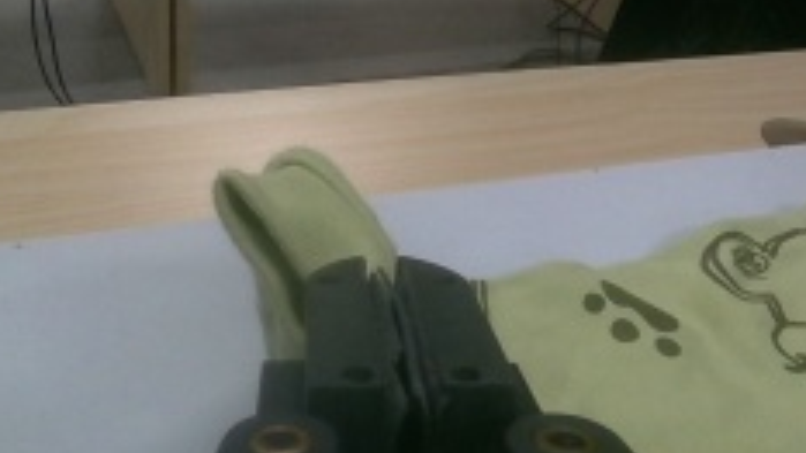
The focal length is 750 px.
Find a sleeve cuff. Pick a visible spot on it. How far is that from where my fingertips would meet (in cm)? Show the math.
Where the fingertips would meet: at (373, 324), depth ≈ 11.4 cm
Sleeve cuff: at (302, 209), depth ≈ 14.3 cm
Forward = object depth - fingertip depth = 14.3 - 11.4 = 2.9 cm
Right of the fingertips ≈ -1.1 cm
Down from the fingertips ≈ -2.0 cm
Straight-line distance = √(forward² + right² + down²) = √(2.9² + (-1.1)² + (-2.0)²) = 3.7 cm
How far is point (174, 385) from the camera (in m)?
0.185
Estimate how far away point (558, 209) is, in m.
0.256
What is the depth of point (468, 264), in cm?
23.0
